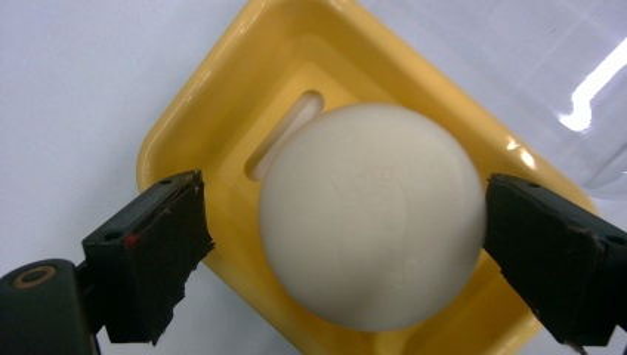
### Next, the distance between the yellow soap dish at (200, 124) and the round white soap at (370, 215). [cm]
6.8 cm

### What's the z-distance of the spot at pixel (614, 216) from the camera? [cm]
12.2 cm

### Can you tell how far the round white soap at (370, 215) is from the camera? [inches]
3.3 in

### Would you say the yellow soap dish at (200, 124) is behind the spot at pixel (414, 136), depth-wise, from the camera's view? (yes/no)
yes

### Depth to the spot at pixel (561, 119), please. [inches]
4.8 in

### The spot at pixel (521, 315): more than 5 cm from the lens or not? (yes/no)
yes

